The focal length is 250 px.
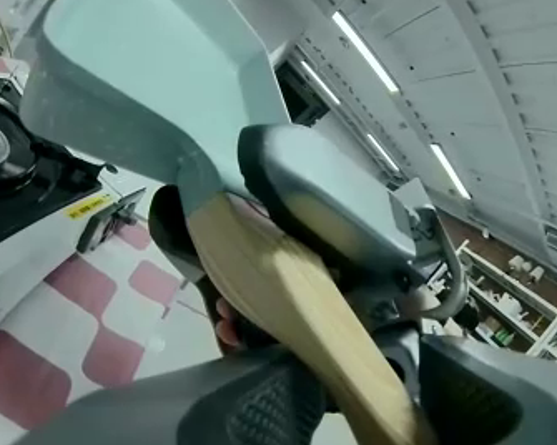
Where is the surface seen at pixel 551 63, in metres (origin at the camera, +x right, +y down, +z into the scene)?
(1.903, -1.267, 0.933)

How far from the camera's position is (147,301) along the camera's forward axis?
349mm

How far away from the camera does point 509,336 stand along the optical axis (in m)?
2.195

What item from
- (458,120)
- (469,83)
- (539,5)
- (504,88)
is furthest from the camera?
(458,120)

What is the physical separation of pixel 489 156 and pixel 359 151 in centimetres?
249.7

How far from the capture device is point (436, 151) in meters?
3.164

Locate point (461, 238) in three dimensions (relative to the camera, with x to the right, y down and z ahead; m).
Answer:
(3.057, 0.298, 3.497)

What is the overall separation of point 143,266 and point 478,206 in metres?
4.622

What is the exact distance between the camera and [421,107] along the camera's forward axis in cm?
309.7

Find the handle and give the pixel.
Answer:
(328, 357)

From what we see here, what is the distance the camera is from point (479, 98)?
1944 millimetres

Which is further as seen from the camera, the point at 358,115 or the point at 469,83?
the point at 358,115

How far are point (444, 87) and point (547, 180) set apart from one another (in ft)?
5.669

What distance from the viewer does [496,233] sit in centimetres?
297.0

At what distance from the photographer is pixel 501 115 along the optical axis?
1632 millimetres

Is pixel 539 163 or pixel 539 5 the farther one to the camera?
pixel 539 163

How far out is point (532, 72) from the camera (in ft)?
3.740

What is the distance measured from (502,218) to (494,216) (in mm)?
169
